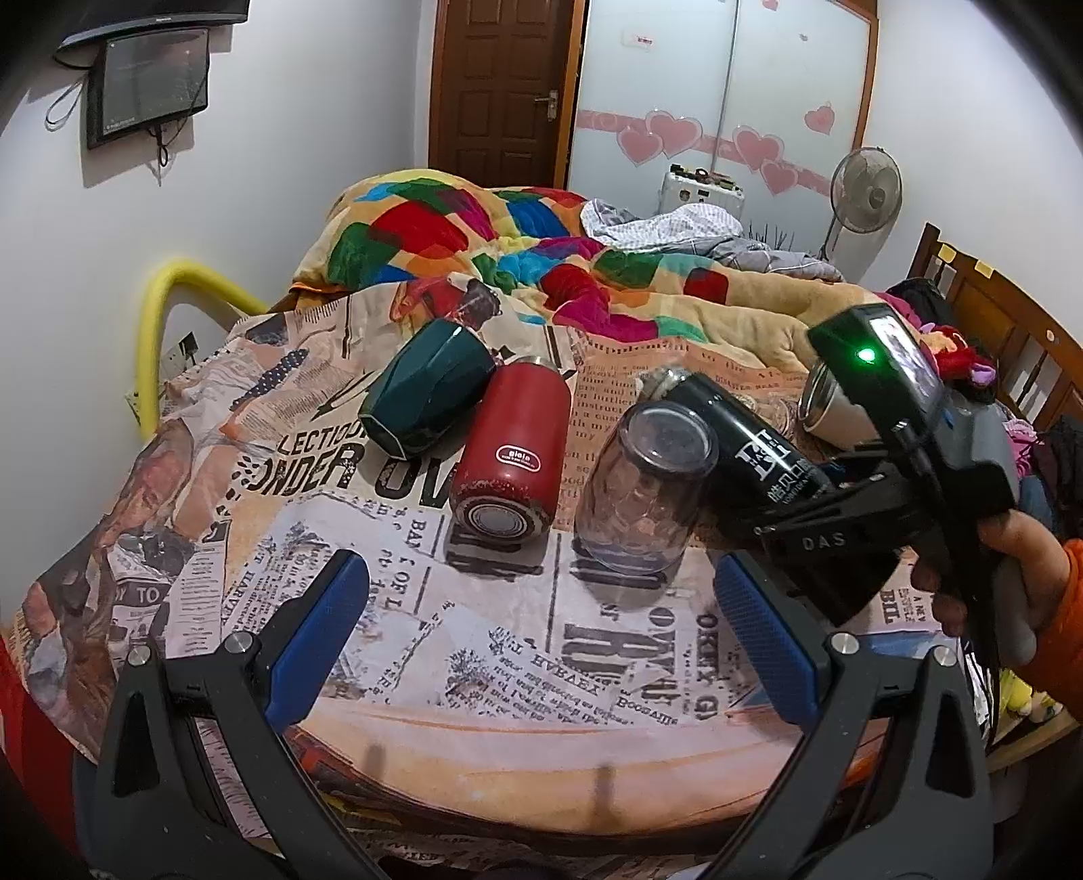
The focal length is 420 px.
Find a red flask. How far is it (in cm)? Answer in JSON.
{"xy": [505, 490], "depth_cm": 20.7}
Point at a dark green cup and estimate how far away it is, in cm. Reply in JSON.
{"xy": [441, 371], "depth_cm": 26.5}
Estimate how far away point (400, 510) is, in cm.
25.7
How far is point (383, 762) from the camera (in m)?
0.147
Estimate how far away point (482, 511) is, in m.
0.218
